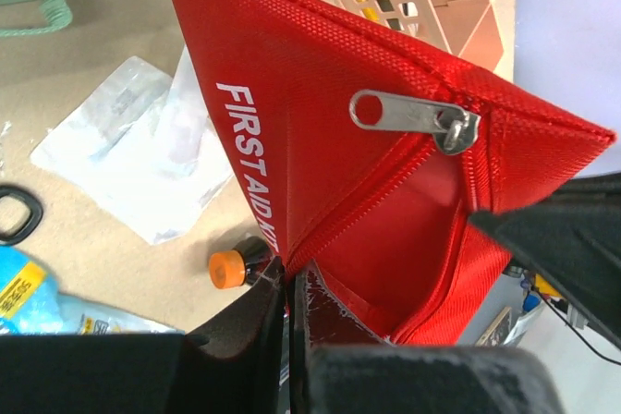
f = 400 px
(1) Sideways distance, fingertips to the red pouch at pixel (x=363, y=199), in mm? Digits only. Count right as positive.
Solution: 21
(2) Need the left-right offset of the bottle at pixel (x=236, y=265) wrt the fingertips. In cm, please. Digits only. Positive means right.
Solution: -5.3
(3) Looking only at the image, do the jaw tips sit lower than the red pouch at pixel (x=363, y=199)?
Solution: yes
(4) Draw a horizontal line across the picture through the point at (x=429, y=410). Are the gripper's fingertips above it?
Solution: yes
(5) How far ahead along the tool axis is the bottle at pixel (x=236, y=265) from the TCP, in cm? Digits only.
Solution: 8.3
